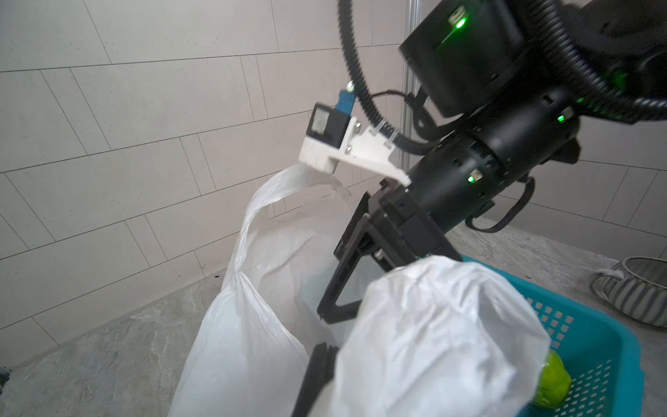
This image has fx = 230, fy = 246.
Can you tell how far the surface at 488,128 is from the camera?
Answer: 14.8 centimeters
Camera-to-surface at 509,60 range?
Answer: 12.9 centimeters
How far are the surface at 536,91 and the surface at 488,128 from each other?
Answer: 2.9 centimeters
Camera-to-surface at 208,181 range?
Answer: 57.6 centimeters
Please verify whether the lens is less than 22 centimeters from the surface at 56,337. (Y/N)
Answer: N
